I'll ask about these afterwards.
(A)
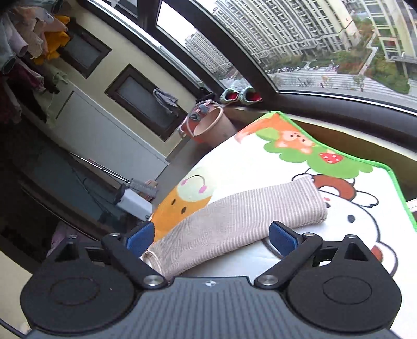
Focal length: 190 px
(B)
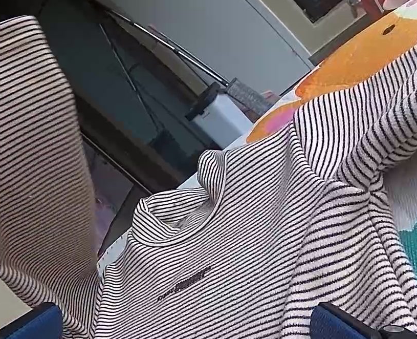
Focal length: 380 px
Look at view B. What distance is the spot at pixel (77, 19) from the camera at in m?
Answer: 2.18 m.
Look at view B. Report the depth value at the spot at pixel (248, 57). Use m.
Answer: 2.28 m.
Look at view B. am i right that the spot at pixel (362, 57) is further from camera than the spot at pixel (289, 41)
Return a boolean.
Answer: False
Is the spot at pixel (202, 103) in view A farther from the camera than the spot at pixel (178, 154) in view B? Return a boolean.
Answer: False
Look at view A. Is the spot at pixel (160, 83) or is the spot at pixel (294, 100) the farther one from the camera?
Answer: The spot at pixel (160, 83).
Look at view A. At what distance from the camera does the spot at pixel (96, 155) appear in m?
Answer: 2.07 m.
